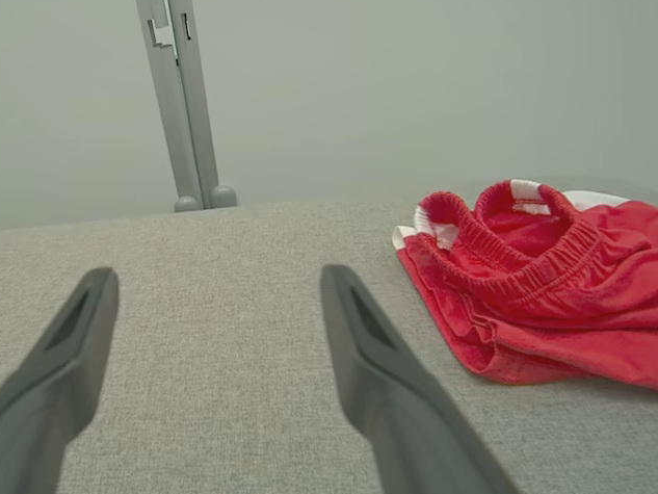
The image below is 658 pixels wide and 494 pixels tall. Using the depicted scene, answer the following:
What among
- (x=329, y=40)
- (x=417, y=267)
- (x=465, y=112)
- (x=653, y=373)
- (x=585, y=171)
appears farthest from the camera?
(x=585, y=171)

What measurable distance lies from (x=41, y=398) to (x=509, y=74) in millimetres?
795

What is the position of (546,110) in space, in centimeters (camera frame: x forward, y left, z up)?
(80.2, -29.6, 19.1)

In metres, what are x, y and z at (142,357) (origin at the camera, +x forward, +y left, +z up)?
(0.283, 0.106, -0.064)

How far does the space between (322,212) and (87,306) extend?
0.361m

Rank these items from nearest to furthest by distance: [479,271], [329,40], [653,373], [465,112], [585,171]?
[653,373], [479,271], [329,40], [465,112], [585,171]

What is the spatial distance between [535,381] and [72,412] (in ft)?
0.809

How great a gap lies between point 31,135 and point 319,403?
0.633 meters

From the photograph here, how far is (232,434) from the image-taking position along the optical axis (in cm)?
24.3

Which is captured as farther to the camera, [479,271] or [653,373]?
[479,271]

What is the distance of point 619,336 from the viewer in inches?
11.22

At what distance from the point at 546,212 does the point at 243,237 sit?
20.4 cm

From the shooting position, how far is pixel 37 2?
1.929ft

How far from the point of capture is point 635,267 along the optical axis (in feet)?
0.985

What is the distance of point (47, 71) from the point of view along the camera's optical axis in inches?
24.82

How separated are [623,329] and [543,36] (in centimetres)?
57.4

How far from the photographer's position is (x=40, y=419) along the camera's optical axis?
0.218 ft

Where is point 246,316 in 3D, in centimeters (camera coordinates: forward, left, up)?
(31.5, 5.0, -4.3)

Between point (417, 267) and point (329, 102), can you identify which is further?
point (329, 102)

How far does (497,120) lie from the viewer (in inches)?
31.39

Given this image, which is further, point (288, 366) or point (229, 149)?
point (229, 149)

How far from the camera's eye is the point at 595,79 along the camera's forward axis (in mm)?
791

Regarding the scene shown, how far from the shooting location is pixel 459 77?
0.756 meters
